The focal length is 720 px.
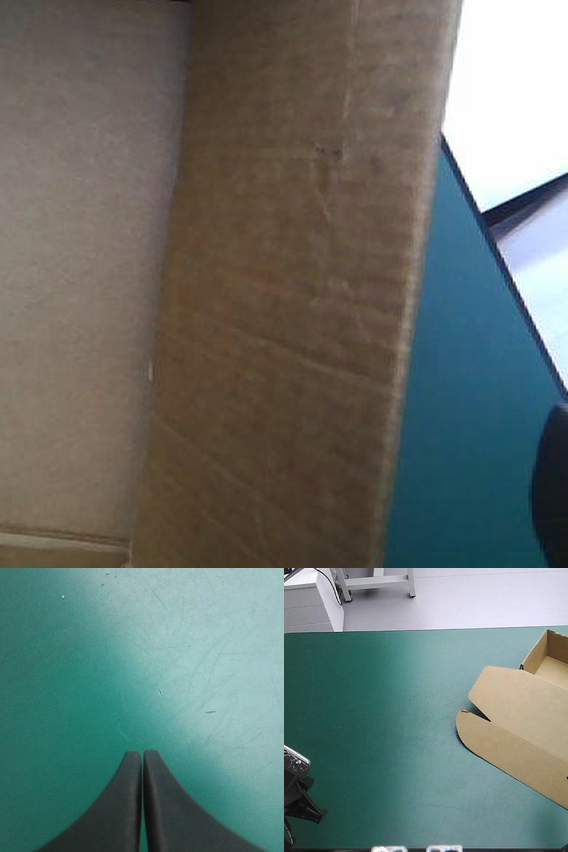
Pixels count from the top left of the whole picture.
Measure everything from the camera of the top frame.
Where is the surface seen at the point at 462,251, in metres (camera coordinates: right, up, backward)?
(0.056, 0.010, -0.230)

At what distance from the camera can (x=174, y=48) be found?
0.227 metres

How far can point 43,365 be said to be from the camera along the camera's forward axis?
0.758 ft

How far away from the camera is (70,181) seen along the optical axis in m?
0.228

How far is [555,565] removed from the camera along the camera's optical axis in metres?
0.118

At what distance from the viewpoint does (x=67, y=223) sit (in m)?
0.229

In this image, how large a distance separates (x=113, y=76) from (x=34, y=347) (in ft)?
0.298

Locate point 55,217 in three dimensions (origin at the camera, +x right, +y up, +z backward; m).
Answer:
(-0.073, 0.021, -0.228)

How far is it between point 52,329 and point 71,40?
3.66 inches

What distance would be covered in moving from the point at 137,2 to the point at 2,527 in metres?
0.174

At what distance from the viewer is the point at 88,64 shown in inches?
8.90

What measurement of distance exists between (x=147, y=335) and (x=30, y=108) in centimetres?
8.2

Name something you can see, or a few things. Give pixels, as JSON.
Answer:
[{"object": "tray wall", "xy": [301, 280]}]

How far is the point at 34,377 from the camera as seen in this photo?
23.1 cm

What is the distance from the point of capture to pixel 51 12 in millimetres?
225
